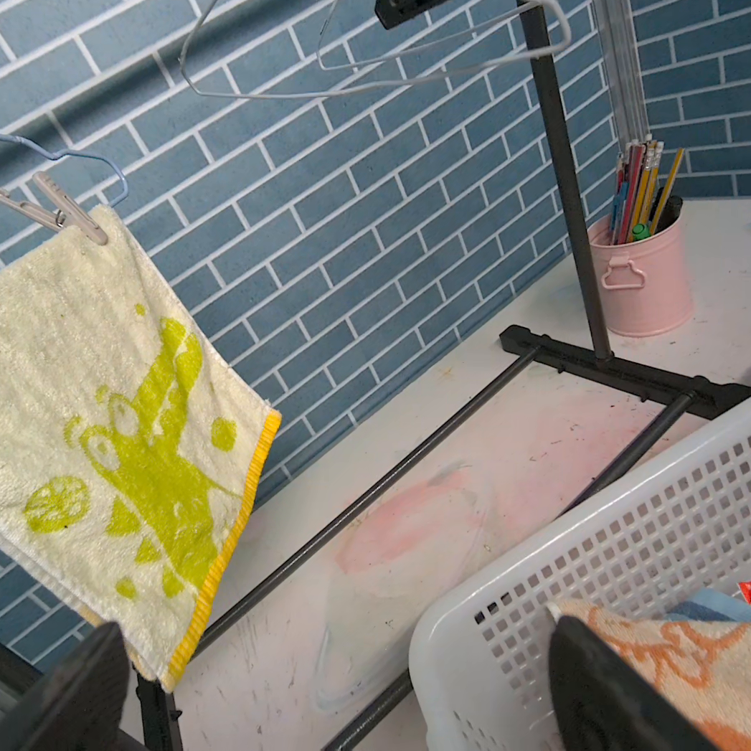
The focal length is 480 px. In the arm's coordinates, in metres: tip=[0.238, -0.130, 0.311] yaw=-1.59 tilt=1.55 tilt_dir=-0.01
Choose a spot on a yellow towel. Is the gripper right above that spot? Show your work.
Yellow towel: pixel (81, 426)
Going straight down, the gripper lands: below the picture
Error right in the picture ≈ -0.182 m
Error up in the picture ≈ 0.181 m
Picture right, in the arm's axes = (cos(yaw), sin(yaw)) = (cos(-1.59), sin(-1.59)) = (-0.019, -1.000)
Picture up, in the arm's axes = (-sin(yaw), cos(yaw)) = (1.000, -0.019)
Move = error right · picture right + error up · picture up = -0.182 · (-0.019, -1.000) + 0.181 · (1.000, -0.019) = (0.184, 0.179) m
New position = tip + move = (0.238, -0.130) + (0.184, 0.179) = (0.422, 0.049) m
Distance to move = √(0.184² + 0.179²) = 0.257 m
Lined up (within 0.02 m)? 0.257 ≥ 0.02, so no
